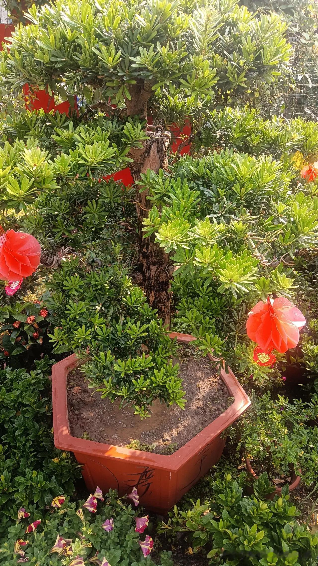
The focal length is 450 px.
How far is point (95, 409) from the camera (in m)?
1.256
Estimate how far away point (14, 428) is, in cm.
128.0
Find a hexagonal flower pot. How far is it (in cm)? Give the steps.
Pixel: (143, 464)
Endpoints: (55, 442), (220, 452)
Size in pixels = √((220 − 55)² + (452 − 442)²) = 165 px
True size ≈ 42.4 cm
Distance = focal length × true size ÷ size in pixels = 450 × 42.4 ÷ 165 = 115.6 cm
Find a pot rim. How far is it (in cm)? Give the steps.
Pixel: (139, 454)
Endpoints: (54, 420), (249, 405)
Size in pixels = √((249 − 54)² + (420 − 405)²) = 196 px
True size ≈ 49.5 cm
Distance = focal length × true size ÷ size in pixels = 450 × 49.5 ÷ 196 = 113.6 cm
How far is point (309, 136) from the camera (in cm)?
107.0
